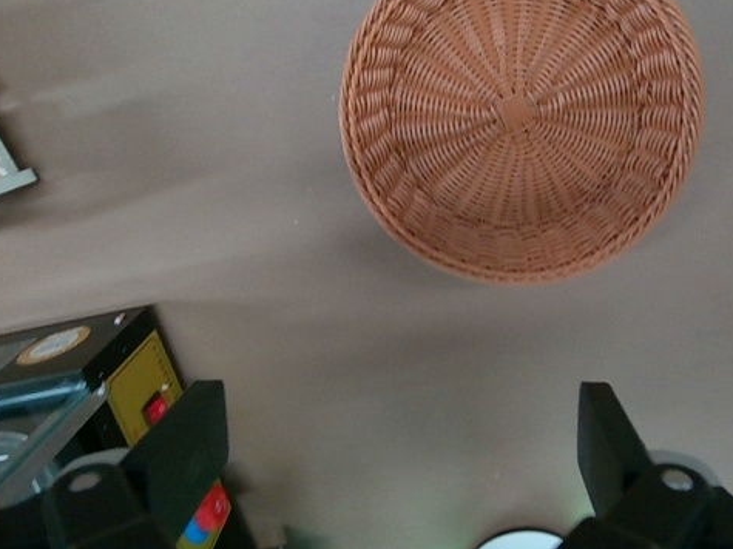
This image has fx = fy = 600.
<question>how far from the basket at [520, 84] are the gripper tips right now
Answer in cm. Answer in JSON.</question>
<answer>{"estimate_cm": 39.1}</answer>
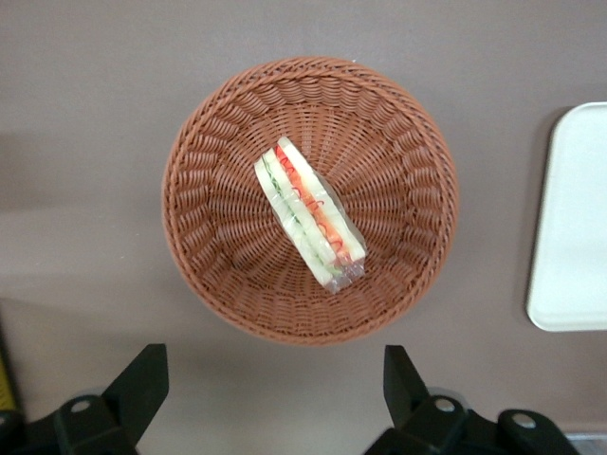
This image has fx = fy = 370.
<question>how far from the basket at [358, 128] are the gripper tips right now
Answer in cm. Answer in JSON.</question>
<answer>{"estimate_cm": 27.5}</answer>
